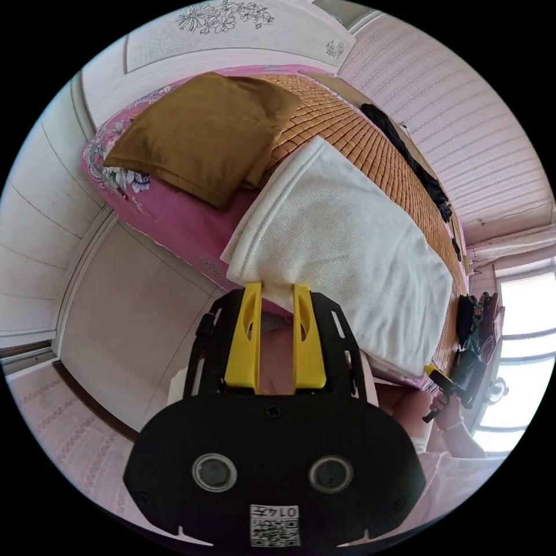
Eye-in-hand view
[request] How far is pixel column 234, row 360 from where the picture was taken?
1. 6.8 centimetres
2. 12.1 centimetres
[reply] 1
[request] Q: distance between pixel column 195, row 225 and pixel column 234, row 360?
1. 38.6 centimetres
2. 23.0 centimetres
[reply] 2
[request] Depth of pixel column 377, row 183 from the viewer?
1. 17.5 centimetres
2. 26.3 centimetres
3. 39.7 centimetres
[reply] 3
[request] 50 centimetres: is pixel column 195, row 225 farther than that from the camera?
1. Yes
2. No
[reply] 2
